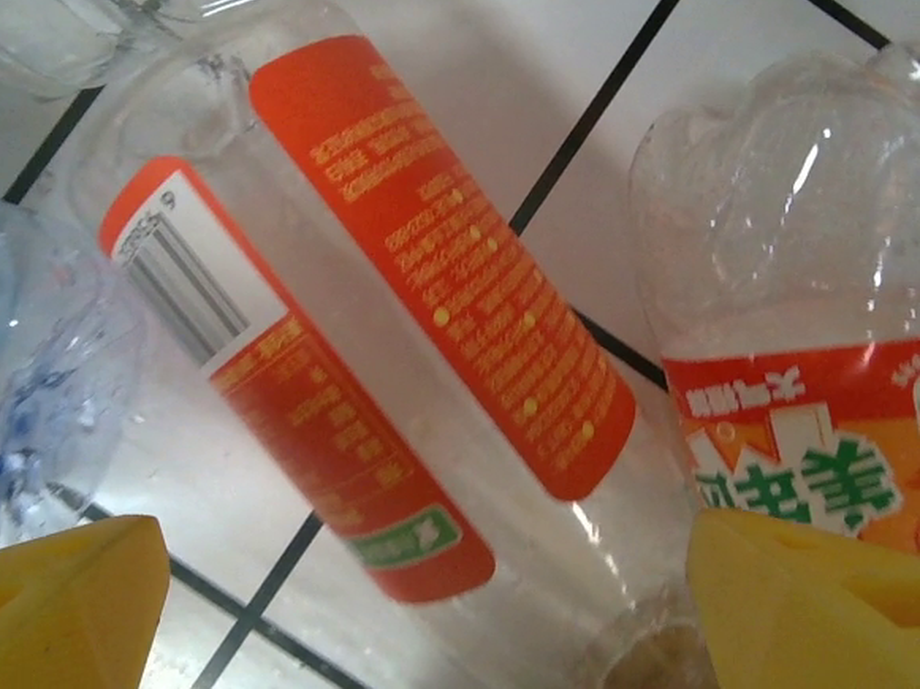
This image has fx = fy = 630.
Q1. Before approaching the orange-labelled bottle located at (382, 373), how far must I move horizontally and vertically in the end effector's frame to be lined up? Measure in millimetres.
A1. left by 6 millimetres, up by 27 millimetres

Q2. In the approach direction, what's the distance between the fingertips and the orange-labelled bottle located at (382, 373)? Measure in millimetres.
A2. 5 millimetres

